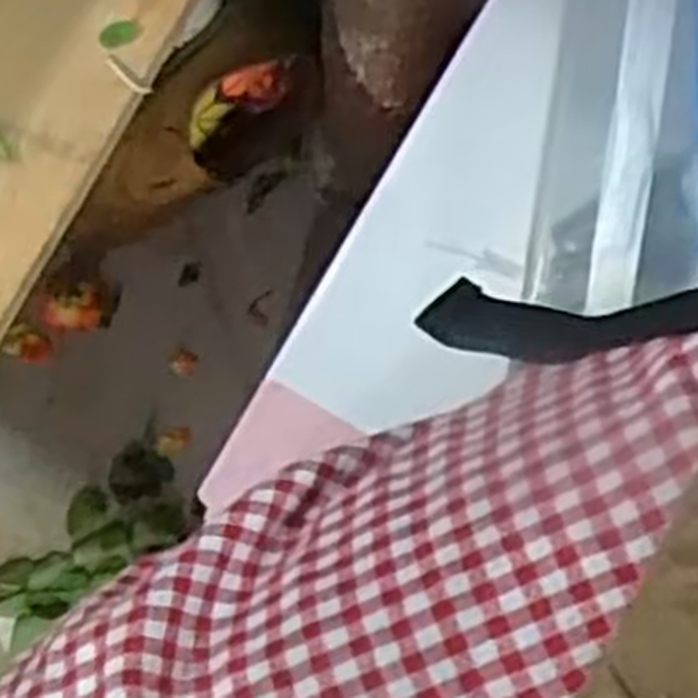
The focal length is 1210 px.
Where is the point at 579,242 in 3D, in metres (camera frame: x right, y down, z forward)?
(0.085, -0.039, 0.456)

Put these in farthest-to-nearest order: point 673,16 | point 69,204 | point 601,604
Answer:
point 69,204
point 673,16
point 601,604

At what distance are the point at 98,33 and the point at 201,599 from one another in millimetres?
325

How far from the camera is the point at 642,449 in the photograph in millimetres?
331

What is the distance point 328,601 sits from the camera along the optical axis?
34.7 cm

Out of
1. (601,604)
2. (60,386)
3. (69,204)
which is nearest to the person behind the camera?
(601,604)

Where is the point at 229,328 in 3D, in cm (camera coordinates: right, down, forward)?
(-8.7, -1.5, 88.7)

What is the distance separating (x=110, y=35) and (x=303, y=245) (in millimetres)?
343

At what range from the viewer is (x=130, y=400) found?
86.5 cm

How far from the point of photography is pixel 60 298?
2.835ft

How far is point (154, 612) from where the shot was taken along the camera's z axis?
0.349m

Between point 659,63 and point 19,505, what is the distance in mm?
546

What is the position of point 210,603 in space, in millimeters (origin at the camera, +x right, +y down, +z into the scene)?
(-42, 78, 370)

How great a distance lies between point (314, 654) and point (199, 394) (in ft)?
1.785

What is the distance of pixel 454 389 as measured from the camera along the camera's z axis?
1.685ft

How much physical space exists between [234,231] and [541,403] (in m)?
0.561

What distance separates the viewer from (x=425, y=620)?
1.084ft

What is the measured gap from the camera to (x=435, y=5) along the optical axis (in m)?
0.647

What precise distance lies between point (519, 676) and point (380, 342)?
0.213 metres

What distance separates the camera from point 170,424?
86.5 centimetres

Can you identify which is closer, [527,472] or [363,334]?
[527,472]

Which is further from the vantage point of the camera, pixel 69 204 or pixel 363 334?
pixel 69 204

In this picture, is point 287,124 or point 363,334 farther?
point 287,124
